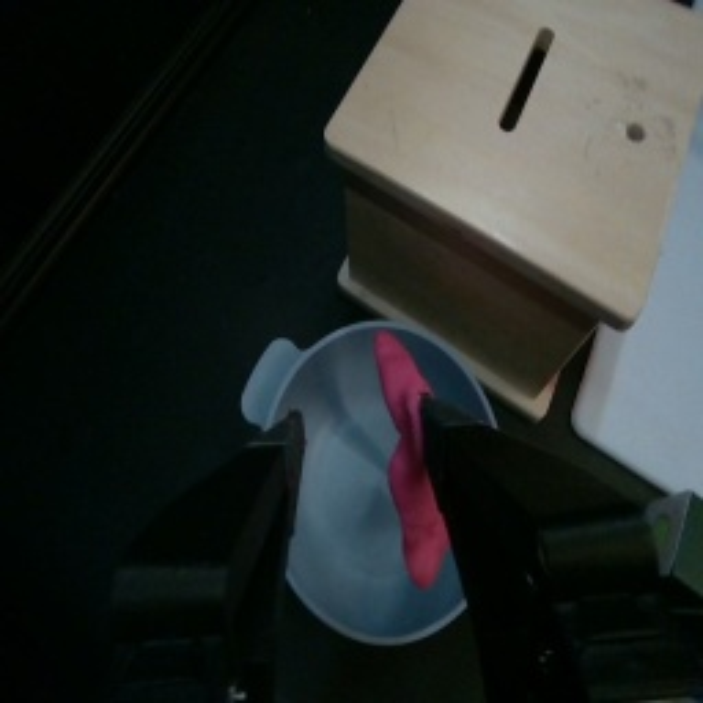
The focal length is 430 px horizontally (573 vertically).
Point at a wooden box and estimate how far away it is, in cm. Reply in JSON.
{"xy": [512, 166], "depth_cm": 18.8}
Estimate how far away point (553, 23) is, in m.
0.21
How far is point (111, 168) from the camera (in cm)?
33.0
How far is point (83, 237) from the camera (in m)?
0.32
